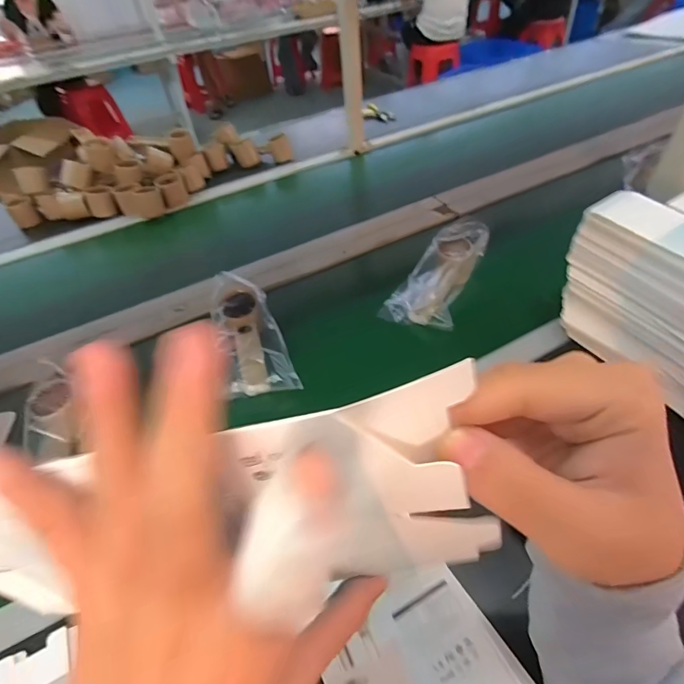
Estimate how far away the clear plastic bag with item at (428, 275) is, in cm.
62.9
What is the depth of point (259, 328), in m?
0.550
